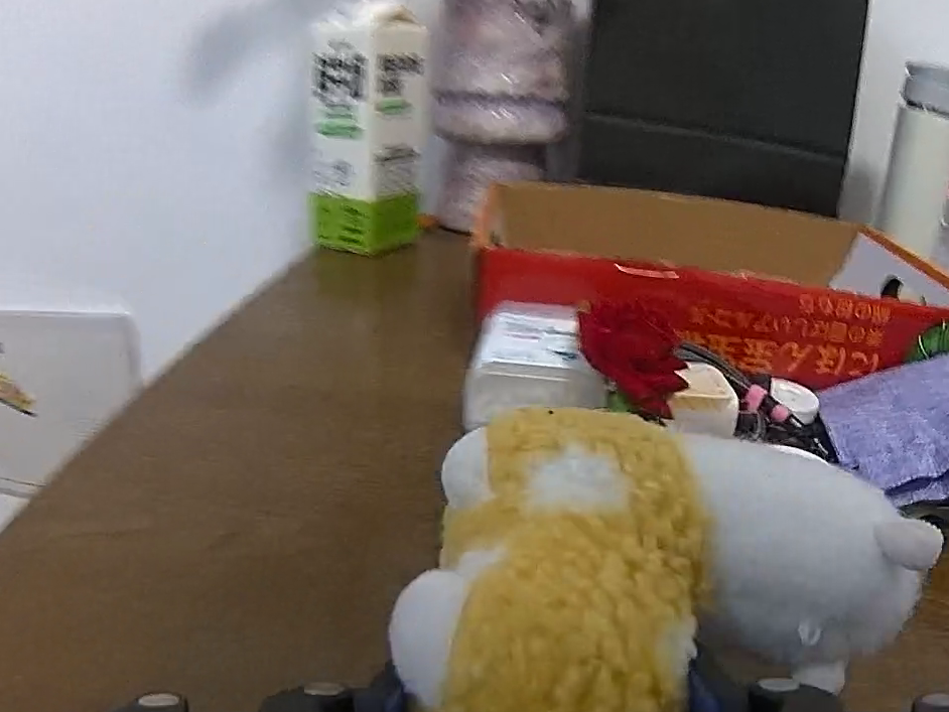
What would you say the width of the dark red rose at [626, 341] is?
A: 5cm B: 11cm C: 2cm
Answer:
A
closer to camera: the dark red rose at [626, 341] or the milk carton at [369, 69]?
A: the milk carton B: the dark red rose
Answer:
B
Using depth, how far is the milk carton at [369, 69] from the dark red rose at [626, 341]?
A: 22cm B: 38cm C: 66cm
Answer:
B
